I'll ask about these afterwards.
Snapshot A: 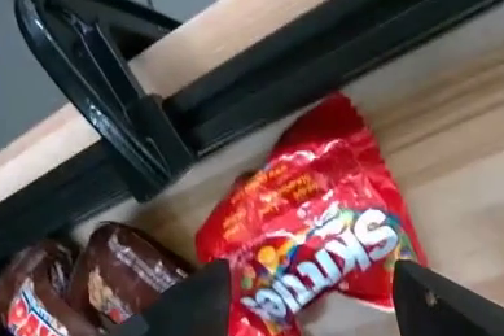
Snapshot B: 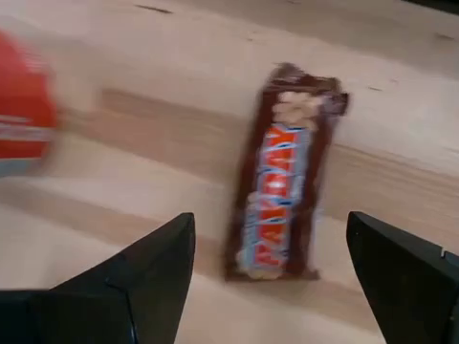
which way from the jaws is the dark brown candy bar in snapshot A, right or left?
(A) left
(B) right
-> A
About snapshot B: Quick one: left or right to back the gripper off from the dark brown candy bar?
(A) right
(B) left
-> B
